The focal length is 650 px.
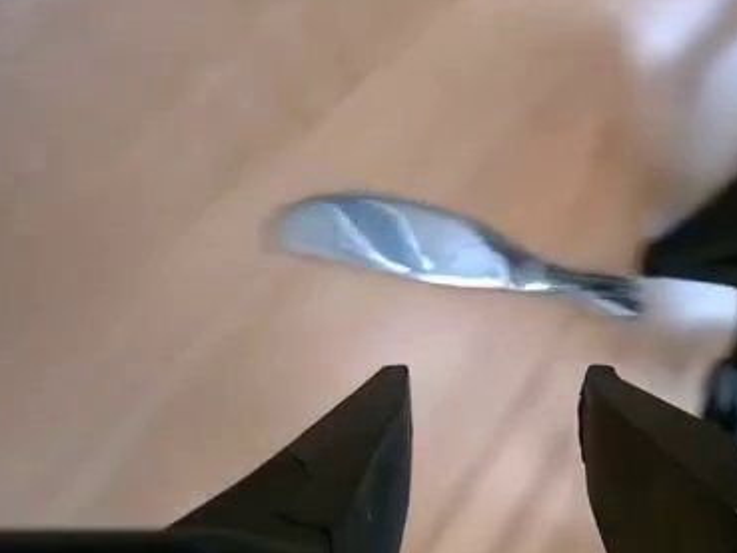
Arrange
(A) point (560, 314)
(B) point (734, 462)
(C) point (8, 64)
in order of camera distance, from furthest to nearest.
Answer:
1. (A) point (560, 314)
2. (C) point (8, 64)
3. (B) point (734, 462)

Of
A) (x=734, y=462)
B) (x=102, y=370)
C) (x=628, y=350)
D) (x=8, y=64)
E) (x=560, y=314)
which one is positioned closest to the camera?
(x=734, y=462)

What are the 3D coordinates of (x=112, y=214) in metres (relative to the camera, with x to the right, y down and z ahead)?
(-0.042, -0.010, 0.112)

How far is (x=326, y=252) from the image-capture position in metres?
0.148

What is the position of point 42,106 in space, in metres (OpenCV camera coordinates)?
(-0.048, -0.025, 0.100)

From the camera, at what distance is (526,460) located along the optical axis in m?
0.250

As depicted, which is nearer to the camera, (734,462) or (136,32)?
(734,462)

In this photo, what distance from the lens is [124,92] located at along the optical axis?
0.108m

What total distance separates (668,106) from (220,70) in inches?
8.29

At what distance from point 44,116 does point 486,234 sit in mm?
122

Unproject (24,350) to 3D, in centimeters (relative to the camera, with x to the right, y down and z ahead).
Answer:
(-5.4, 1.2, 10.8)

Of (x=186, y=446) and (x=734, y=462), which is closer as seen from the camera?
(x=734, y=462)

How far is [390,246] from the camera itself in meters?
0.162

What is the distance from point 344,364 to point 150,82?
0.262 ft

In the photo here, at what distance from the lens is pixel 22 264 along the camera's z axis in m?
0.104

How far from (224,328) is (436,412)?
8.5cm

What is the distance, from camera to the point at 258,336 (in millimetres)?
140

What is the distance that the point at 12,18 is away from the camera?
0.312 feet

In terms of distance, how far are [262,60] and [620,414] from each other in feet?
0.292

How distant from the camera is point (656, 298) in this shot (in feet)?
1.019

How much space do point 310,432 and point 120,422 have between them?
0.059 metres

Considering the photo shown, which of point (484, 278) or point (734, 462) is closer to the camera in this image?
point (734, 462)

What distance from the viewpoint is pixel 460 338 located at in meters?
0.194
